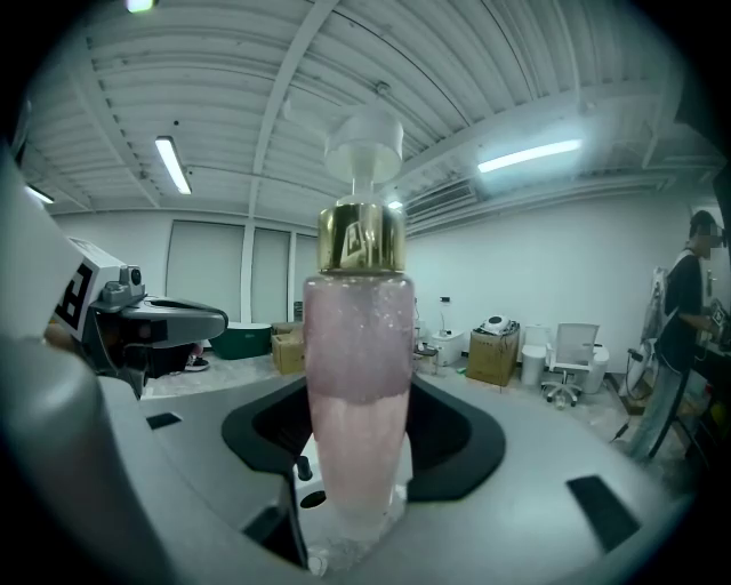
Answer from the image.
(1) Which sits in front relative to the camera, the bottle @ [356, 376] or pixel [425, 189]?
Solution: bottle @ [356, 376]
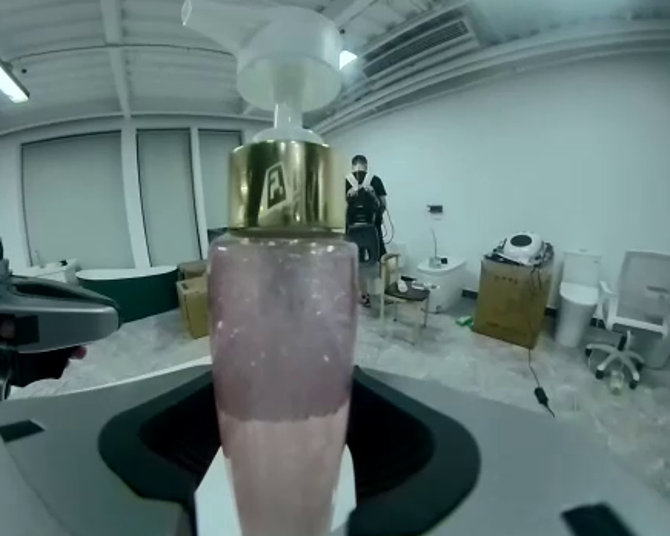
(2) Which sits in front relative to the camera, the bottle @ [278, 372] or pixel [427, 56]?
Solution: bottle @ [278, 372]
